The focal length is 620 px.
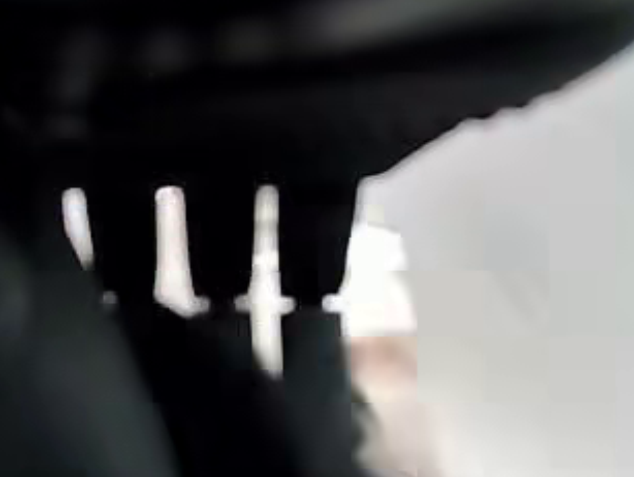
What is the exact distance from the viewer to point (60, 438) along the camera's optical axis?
60 mm

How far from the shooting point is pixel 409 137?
0.267 ft

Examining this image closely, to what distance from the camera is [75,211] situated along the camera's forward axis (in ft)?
0.33

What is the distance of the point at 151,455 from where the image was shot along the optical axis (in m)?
0.07

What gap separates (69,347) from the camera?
6.2 cm

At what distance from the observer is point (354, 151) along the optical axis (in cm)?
8.1

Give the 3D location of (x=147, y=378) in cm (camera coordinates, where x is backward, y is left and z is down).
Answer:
(-9.6, 2.7, 2.2)

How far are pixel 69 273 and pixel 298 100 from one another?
0.03m

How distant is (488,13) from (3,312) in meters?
0.05

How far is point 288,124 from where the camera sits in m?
0.07

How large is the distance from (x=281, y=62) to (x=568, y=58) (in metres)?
0.03

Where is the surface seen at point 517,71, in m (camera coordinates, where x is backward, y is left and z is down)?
(-0.073, -0.020, -0.017)

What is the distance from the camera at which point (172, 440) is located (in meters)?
0.09

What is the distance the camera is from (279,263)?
0.12m

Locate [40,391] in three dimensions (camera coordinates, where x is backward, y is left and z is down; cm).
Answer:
(-5.8, 2.8, 1.5)
